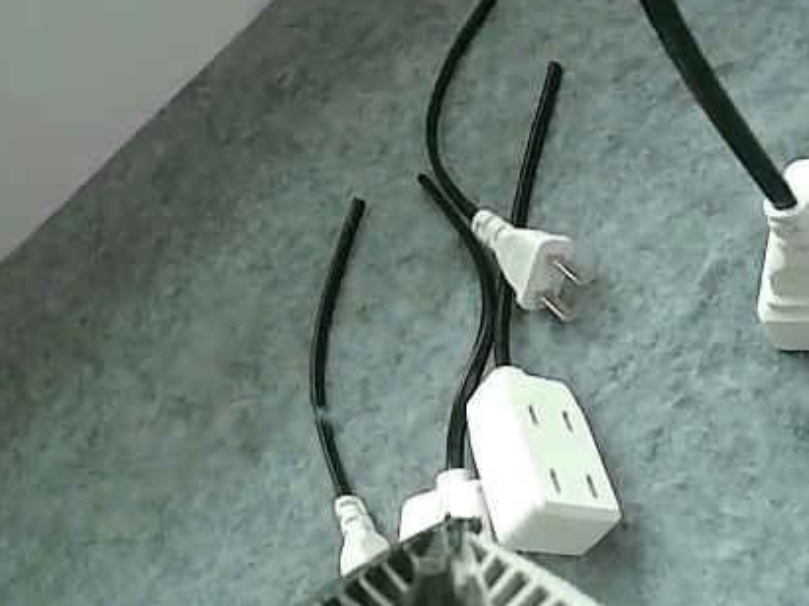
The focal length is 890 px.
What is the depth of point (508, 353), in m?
0.270
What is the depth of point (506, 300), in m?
0.281
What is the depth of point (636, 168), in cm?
28.4
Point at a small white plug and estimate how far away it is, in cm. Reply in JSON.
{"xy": [536, 258], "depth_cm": 26.4}
